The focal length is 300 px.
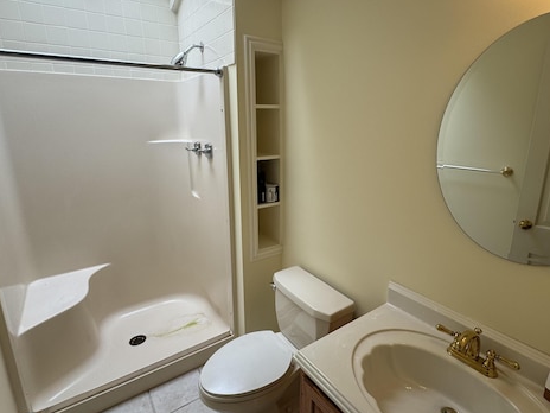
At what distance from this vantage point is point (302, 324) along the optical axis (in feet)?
4.73

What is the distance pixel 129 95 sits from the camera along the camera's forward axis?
220cm

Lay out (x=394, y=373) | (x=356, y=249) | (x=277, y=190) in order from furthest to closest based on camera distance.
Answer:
1. (x=277, y=190)
2. (x=356, y=249)
3. (x=394, y=373)

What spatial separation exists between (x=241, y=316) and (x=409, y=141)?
1452 mm

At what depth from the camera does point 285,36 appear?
156 cm

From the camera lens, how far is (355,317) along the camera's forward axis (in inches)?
56.9

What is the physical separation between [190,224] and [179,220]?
12 centimetres

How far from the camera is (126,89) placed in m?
2.18

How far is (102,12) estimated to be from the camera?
6.87 feet

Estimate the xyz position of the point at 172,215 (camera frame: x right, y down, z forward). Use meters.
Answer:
(-0.84, 0.07, 2.49)

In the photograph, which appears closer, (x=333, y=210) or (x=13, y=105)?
(x=333, y=210)

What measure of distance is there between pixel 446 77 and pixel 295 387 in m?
1.56

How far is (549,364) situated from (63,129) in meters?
2.65

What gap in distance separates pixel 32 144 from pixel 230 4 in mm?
1533

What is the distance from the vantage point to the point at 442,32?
3.06 feet

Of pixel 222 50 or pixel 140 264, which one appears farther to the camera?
pixel 140 264

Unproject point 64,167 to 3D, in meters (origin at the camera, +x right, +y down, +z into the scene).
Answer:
(-1.42, -0.26, 2.06)

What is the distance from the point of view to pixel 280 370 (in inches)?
54.9

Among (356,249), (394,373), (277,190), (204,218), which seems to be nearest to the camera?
(394,373)

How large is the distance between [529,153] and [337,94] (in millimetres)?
755

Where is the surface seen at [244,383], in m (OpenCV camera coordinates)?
(-0.13, 0.76, 1.33)

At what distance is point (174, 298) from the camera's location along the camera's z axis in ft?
8.32

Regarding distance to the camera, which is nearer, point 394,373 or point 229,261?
point 394,373
